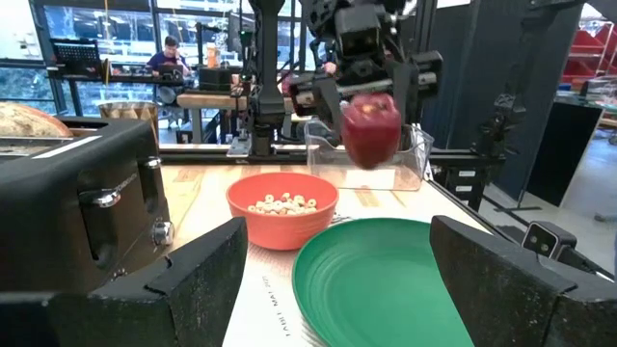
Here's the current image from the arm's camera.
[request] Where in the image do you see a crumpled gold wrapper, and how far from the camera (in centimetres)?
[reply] not found
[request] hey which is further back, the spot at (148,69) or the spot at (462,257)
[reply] spot at (148,69)
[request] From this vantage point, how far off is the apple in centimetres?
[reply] 27.7
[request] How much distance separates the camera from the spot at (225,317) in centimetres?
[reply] 8.6
